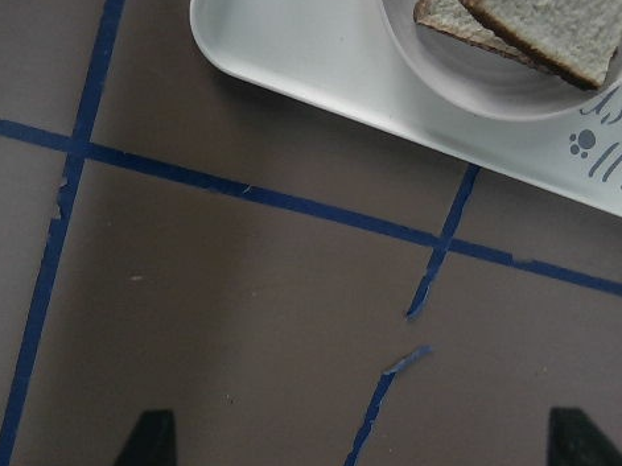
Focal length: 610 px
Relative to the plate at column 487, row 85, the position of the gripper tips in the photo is lower.
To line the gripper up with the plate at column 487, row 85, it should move 10.4 centimeters right and 11.1 centimeters up.
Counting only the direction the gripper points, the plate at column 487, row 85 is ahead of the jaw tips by 24.9 centimeters.
